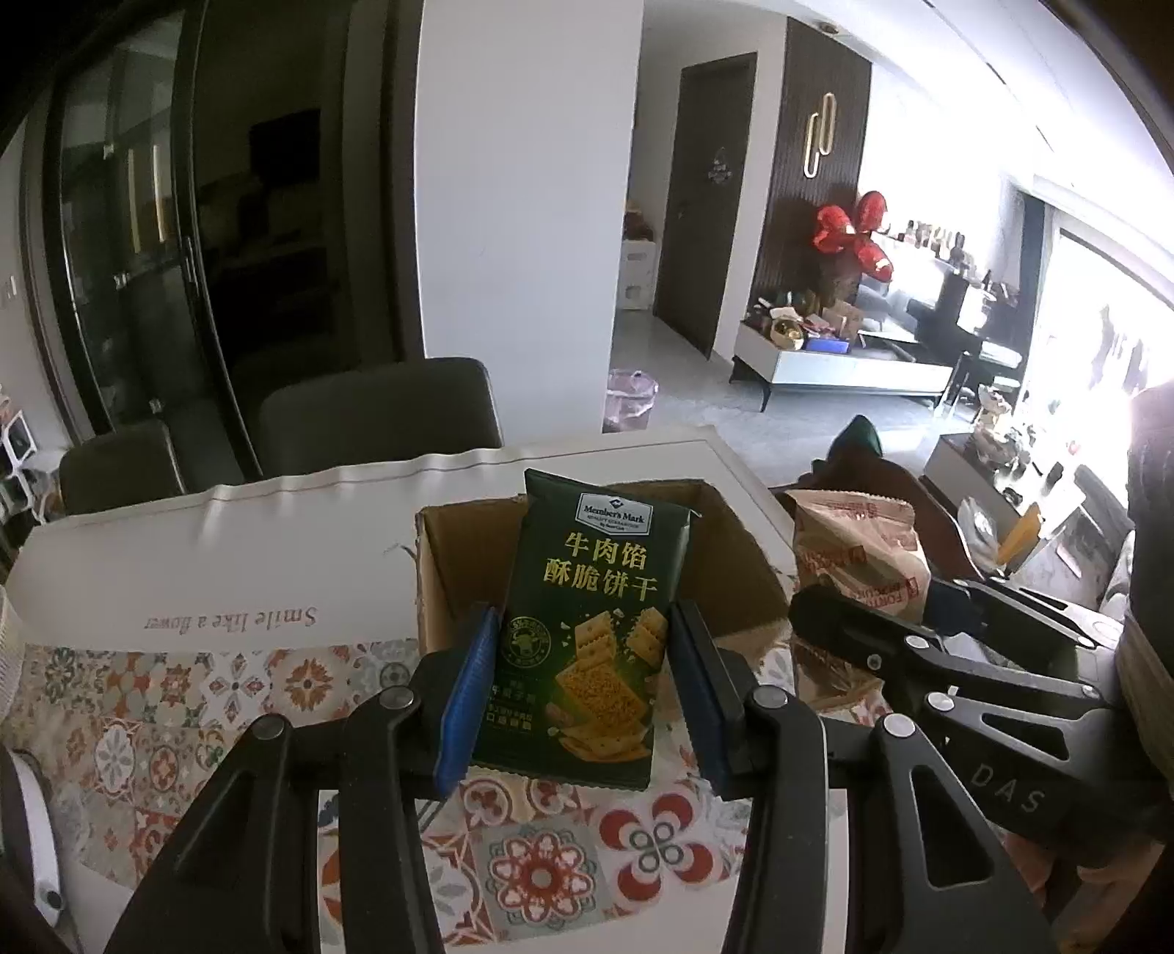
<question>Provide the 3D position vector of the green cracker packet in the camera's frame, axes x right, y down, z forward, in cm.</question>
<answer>0.5, 1.5, 11.7</answer>
